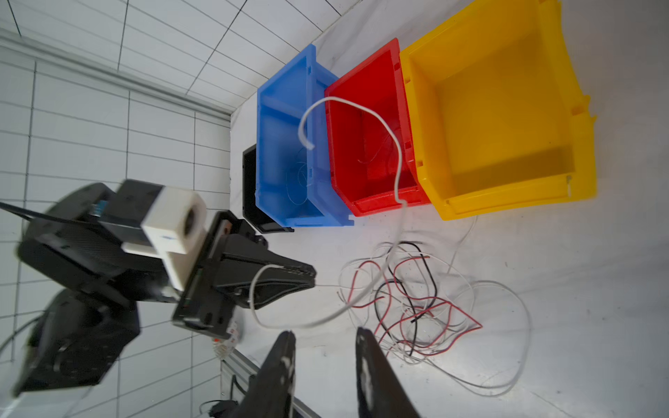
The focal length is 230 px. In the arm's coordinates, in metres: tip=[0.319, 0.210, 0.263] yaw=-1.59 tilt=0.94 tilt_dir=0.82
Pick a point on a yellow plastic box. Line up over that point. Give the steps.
Yellow plastic box: pixel (502, 122)
Where the gripper would land: (481, 276)
Offset right in the image ≈ 0.031 m
Offset up in the image ≈ 0.158 m
Image right, in the arm's axes = (cos(yaw), sin(yaw)) = (cos(-1.59), sin(-1.59)) = (-0.019, -1.000)
Image up, in the arm's axes = (-sin(yaw), cos(yaw)) = (1.000, -0.019)
Move = offset right × image right + offset up × image up = 0.031 × (-0.019, -1.000) + 0.158 × (1.000, -0.019) = (0.157, -0.034) m
New position = tip + move = (0.319, 0.210) + (0.157, -0.034) = (0.476, 0.176) m
Length of the move = √(0.157² + (-0.034)²) = 0.161 m
Lined up before the move (within 0.02 m)? 0.161 ≥ 0.02, so no
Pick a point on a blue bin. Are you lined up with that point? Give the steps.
Blue bin: pixel (296, 196)
Where the gripper would land: (481, 276)
Offset right in the image ≈ -0.299 m
Offset up in the image ≈ 0.112 m
Image right, in the arm's axes = (cos(yaw), sin(yaw)) = (cos(-1.59), sin(-1.59)) = (-0.019, -1.000)
Image up, in the arm's axes = (-sin(yaw), cos(yaw)) = (1.000, -0.019)
Move = offset right × image right + offset up × image up = -0.299 × (-0.019, -1.000) + 0.112 × (1.000, -0.019) = (0.118, 0.297) m
New position = tip + move = (0.319, 0.210) + (0.118, 0.297) = (0.437, 0.507) m
Length of the move = √(0.118² + 0.297²) = 0.320 m
Lined up (within 0.02 m)? 0.320 ≥ 0.02, so no
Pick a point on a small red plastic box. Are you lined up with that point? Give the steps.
Small red plastic box: pixel (363, 150)
Where the gripper would land: (481, 276)
Offset right in the image ≈ -0.151 m
Offset up in the image ≈ 0.171 m
Image right, in the arm's axes = (cos(yaw), sin(yaw)) = (cos(-1.59), sin(-1.59)) = (-0.019, -1.000)
Image up, in the arm's axes = (-sin(yaw), cos(yaw)) = (1.000, -0.019)
Move = offset right × image right + offset up × image up = -0.151 × (-0.019, -1.000) + 0.171 × (1.000, -0.019) = (0.174, 0.148) m
New position = tip + move = (0.319, 0.210) + (0.174, 0.148) = (0.493, 0.358) m
Length of the move = √(0.174² + 0.148²) = 0.228 m
Lined up (within 0.02 m)? 0.228 ≥ 0.02, so no
